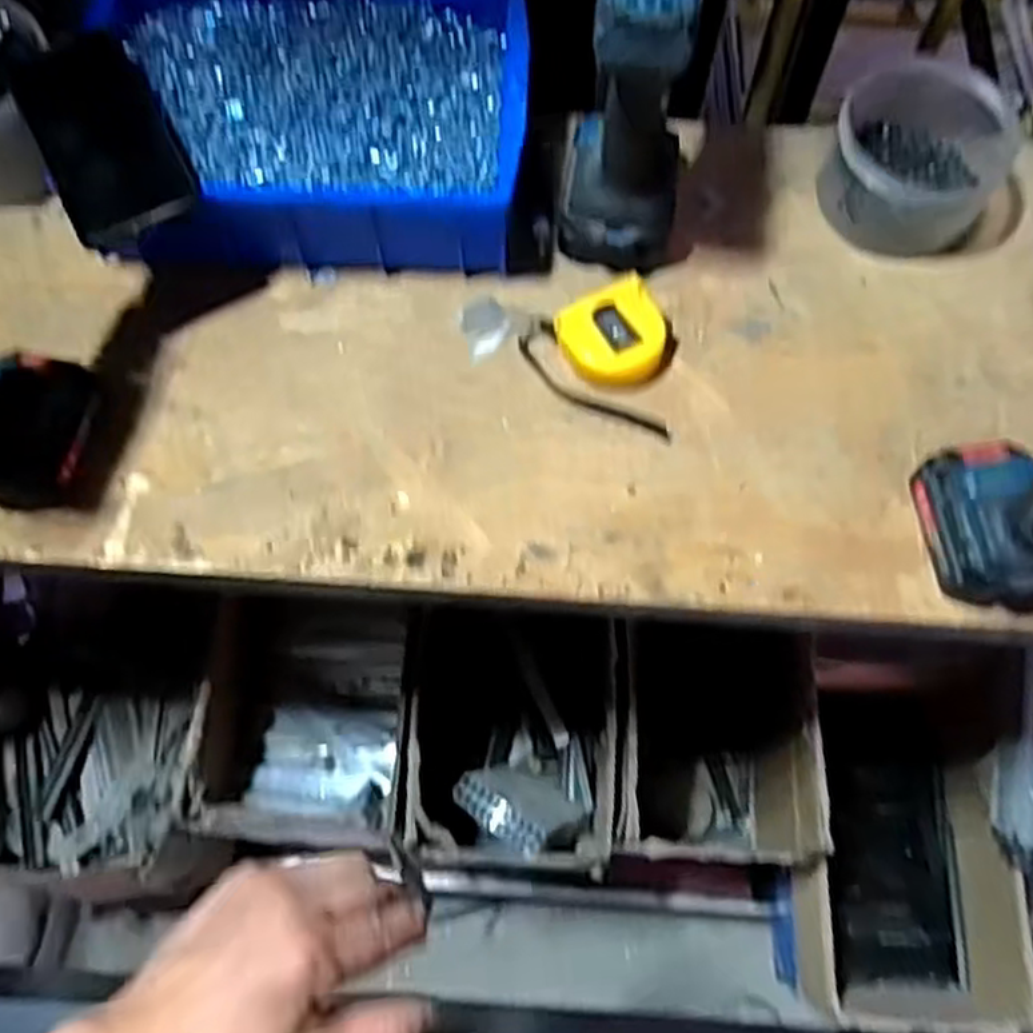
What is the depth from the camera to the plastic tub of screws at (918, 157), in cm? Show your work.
Edge pixels: (824, 157), (1016, 157)
True size parallel to the image plane ≈ 13.4 cm
Apparent size = 1016 - 824 = 192 px
Focal length ≈ 970 px
Distance from the camera = focal length × true size / apparent size = 970 × 13.4 / 192 = 67.7 cm
